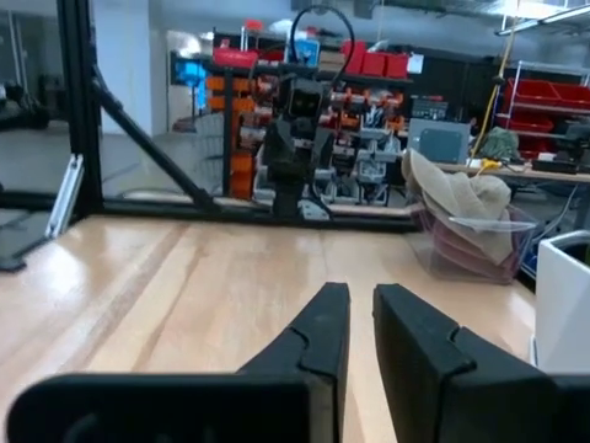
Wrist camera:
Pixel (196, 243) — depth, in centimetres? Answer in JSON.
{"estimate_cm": 65}
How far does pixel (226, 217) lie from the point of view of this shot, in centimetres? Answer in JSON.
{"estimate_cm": 75}
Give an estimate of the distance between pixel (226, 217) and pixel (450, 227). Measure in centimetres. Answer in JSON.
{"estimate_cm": 40}
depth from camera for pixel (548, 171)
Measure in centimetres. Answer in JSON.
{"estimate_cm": 235}
